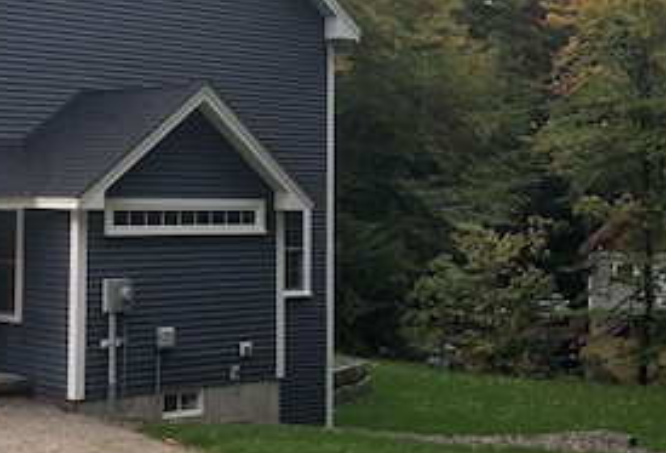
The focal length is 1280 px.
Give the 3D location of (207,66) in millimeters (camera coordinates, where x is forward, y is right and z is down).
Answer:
(20274, -2000, -2535)

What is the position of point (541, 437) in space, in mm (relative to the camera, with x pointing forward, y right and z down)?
(17780, 2816, 2874)

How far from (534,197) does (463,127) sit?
5.96m

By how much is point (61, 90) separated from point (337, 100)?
1615 cm

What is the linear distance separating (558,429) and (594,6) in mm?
13975

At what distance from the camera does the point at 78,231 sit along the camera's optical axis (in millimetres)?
15391

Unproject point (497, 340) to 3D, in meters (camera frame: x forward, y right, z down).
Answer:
(30.25, 3.79, 2.65)

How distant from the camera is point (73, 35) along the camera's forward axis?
18555 mm

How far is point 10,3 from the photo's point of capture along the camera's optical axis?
1779cm

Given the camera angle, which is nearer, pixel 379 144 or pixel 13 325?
pixel 13 325

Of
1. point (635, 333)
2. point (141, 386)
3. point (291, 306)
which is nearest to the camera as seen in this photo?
point (141, 386)

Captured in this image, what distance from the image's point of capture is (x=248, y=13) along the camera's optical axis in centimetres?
2088

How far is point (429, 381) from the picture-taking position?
2626 cm

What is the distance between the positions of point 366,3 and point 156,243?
19.0 metres

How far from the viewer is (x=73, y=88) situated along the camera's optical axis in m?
18.6

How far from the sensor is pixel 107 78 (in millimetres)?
18979

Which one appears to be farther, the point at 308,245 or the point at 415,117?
the point at 415,117

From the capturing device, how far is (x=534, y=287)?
29918 millimetres

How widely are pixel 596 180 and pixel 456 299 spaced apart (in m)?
4.19

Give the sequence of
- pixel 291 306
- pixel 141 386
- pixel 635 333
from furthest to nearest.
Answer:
pixel 635 333, pixel 291 306, pixel 141 386

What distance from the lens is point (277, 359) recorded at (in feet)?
59.2

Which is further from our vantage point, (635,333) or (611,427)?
(635,333)

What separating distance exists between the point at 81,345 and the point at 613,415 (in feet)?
35.4
